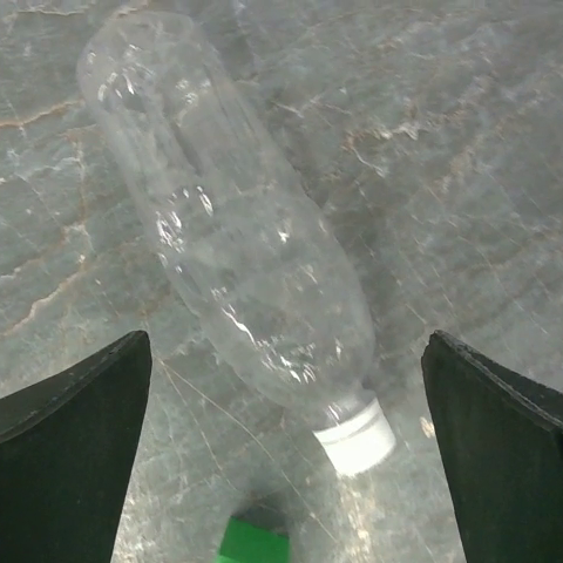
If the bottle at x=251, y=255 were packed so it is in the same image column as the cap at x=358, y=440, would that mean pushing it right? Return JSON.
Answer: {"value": "yes"}
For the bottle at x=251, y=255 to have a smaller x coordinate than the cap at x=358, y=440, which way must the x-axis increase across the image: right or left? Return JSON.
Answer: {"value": "right"}
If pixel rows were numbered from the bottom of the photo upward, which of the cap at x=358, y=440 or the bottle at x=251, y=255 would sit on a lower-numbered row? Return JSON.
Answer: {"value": "the cap"}
